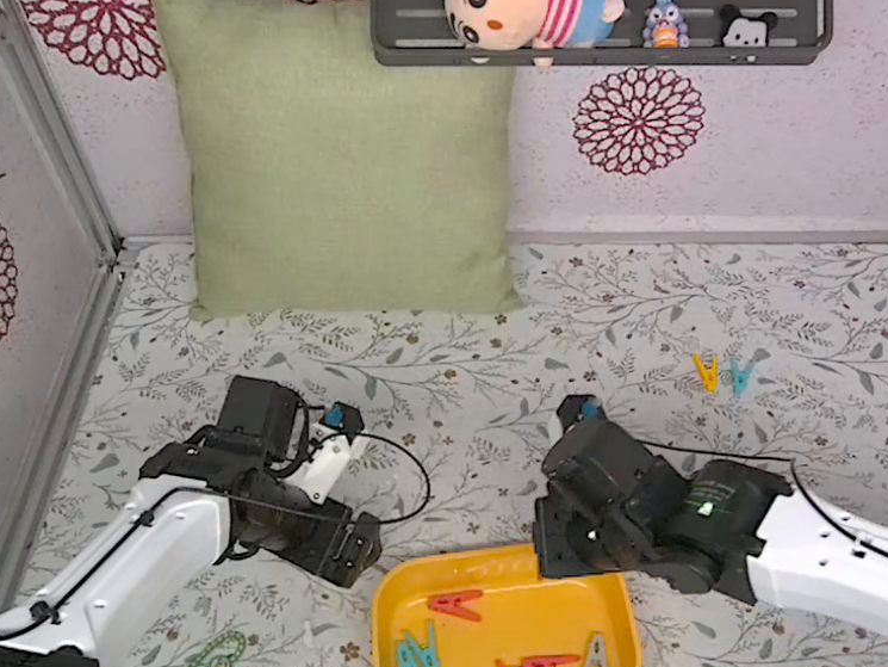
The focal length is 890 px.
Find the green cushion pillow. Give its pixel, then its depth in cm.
(407, 164), 100.1 cm
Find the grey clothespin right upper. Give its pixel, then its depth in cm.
(597, 642), 87.1 cm
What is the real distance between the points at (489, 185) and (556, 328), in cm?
21.7
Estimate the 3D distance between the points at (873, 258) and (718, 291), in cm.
23.3
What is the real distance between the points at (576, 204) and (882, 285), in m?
0.43
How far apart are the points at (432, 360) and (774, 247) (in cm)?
51.5
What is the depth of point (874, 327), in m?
1.15
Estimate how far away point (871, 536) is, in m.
0.52
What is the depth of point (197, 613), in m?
0.91
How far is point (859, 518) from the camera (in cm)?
53.3
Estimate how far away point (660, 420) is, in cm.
105.9
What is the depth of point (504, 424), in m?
1.06
